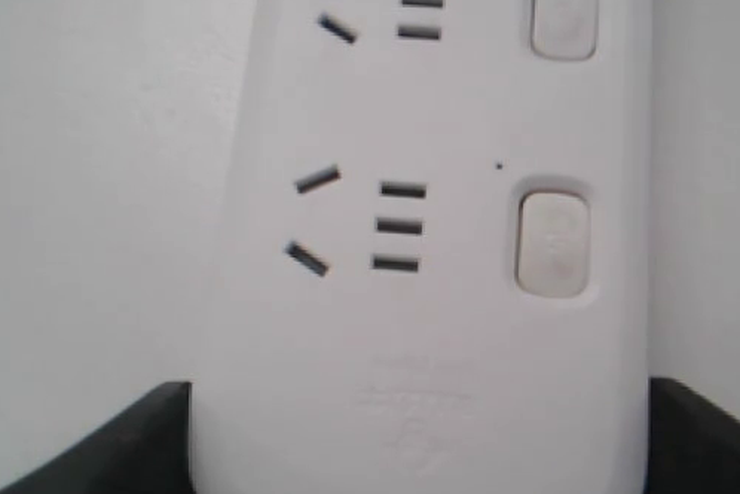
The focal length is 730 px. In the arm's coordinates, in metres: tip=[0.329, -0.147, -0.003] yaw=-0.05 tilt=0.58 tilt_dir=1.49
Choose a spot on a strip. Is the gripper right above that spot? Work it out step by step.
Strip: at (430, 317)
Spot straight below the gripper: (422, 462)
Offset right in the picture ≈ 0.001 m
Offset up in the picture ≈ 0.022 m
Picture right, in the arm's axes = (cos(yaw), sin(yaw)) = (cos(-0.05), sin(-0.05)) = (0.999, -0.050)
Picture up, in the arm's axes = (-sin(yaw), cos(yaw)) = (0.050, 0.999)
Move = offset right * picture right + offset up * picture up = 0.001 * (0.999, -0.050) + 0.022 * (0.050, 0.999) = (0.002, 0.022) m
Target = tip + move = (0.329, -0.147) + (0.002, 0.022) = (0.331, -0.125) m
Length of the move = sqrt(0.002^2 + 0.022^2) = 0.022 m
Lined up (within 0.02 m)? 0.022 >= 0.02, so no
